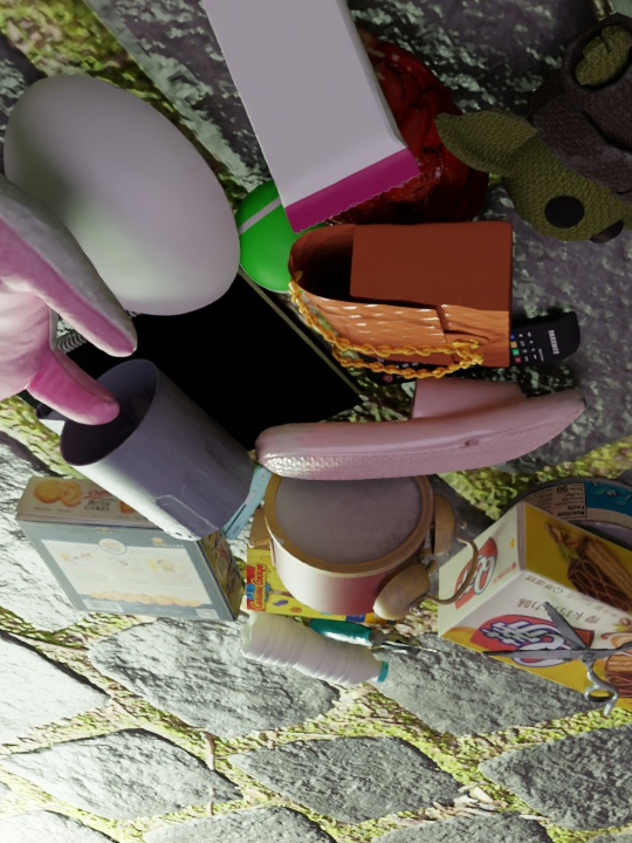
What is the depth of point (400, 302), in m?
0.565
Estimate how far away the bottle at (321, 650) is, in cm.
96.9
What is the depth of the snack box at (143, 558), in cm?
85.5
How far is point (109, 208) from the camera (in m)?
0.568
